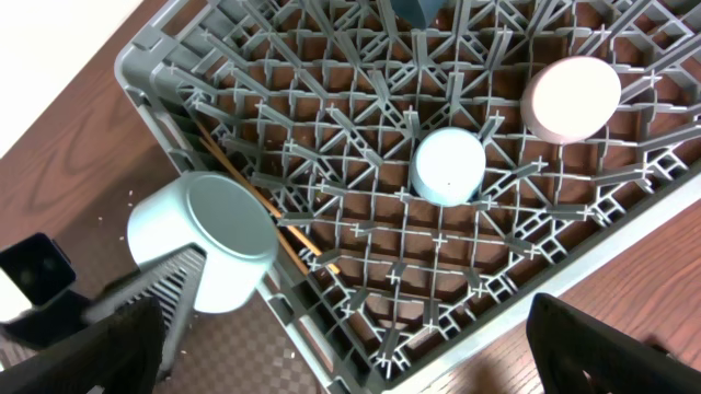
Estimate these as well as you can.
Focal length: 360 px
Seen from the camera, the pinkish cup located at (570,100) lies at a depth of 0.260 m.
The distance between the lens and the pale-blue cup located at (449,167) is 0.295 m.
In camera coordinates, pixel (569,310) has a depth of 0.080 m.
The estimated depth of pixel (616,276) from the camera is 0.353 m.
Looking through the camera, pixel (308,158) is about 0.420 m away.
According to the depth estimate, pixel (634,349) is 0.064 m from the camera.
